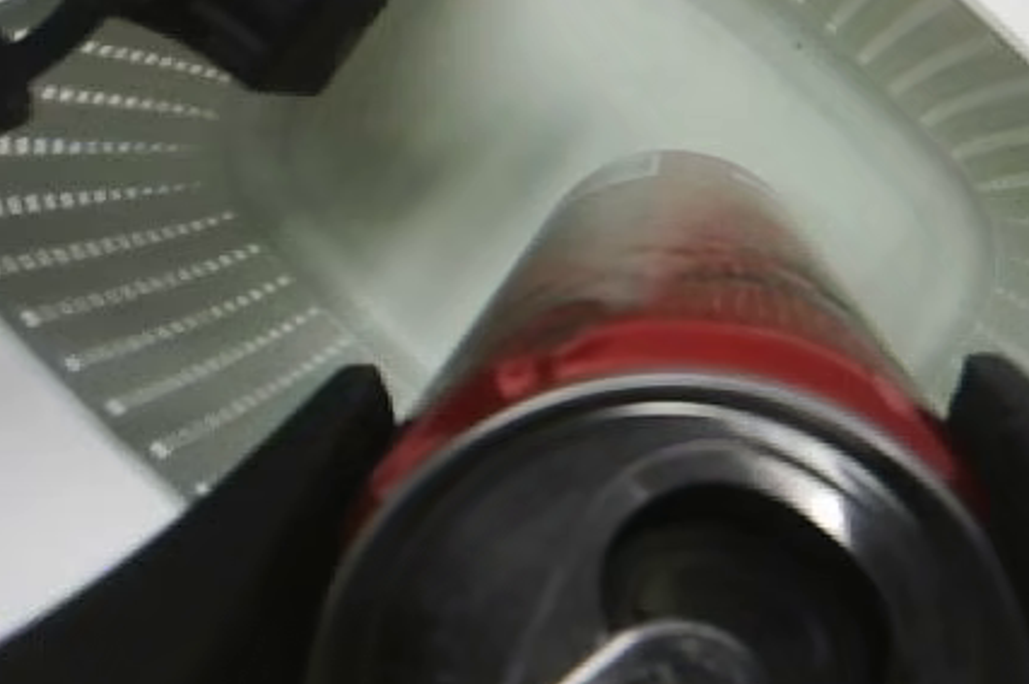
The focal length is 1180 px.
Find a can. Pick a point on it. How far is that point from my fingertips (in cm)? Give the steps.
Where the fingertips would meet: at (675, 461), depth ≈ 12.1 cm
Can: at (673, 584), depth ≈ 8.6 cm
Ahead = object depth − fingertip depth = 8.6 − 12.1 = -3.5 cm
Right of the fingertips ≈ 0.0 cm
Down from the fingertips ≈ 0.1 cm
Straight-line distance = √(ahead² + right² + down²) = √((-3.5)² + 0.0² + 0.1²) = 3.5 cm
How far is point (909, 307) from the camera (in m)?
0.345
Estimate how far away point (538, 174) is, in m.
0.347
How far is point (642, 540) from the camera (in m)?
0.086
